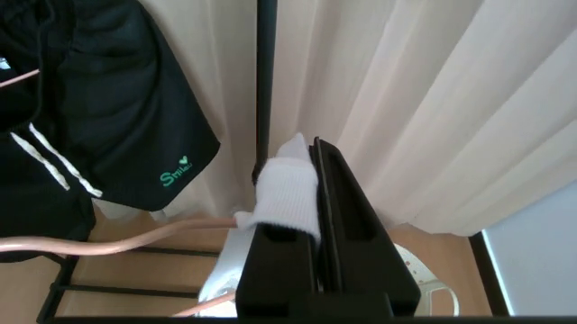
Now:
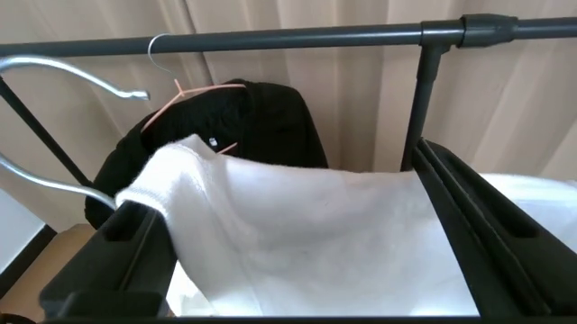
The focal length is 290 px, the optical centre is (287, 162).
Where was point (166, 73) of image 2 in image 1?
out of view
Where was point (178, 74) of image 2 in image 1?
out of view
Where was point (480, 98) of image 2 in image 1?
[364, 34]
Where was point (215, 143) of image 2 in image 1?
[5, 66]
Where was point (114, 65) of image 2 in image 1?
out of view
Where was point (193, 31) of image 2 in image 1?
out of view
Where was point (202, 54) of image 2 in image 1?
out of view
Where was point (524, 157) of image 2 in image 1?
[402, 103]
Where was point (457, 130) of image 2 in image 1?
[341, 71]
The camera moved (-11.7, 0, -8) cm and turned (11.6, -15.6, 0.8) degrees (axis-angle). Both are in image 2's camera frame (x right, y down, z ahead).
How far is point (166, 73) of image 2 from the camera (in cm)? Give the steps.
Match in image 1: out of view, so can't triangulate
Depth by eye ≈ 67.6 cm
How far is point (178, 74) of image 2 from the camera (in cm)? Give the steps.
Match in image 1: out of view, so can't triangulate
Depth by eye ≈ 67.2 cm
